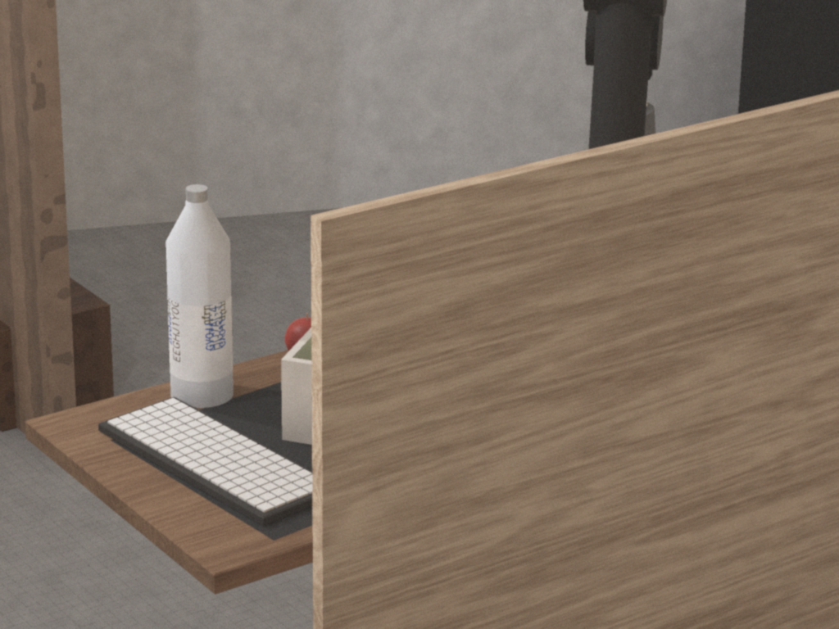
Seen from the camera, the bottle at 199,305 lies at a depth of 3.27 m.
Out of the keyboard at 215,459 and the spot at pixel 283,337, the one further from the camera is the spot at pixel 283,337.
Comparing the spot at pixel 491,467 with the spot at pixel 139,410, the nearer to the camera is the spot at pixel 491,467.
